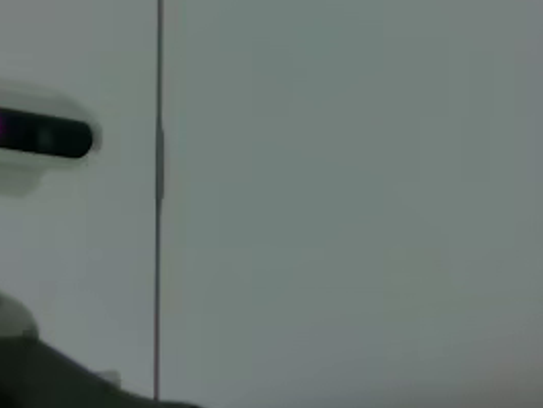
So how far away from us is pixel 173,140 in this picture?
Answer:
79.0cm
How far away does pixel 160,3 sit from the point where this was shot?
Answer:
77.5cm
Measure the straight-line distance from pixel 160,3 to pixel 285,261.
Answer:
19.0cm
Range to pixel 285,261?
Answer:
83.1cm
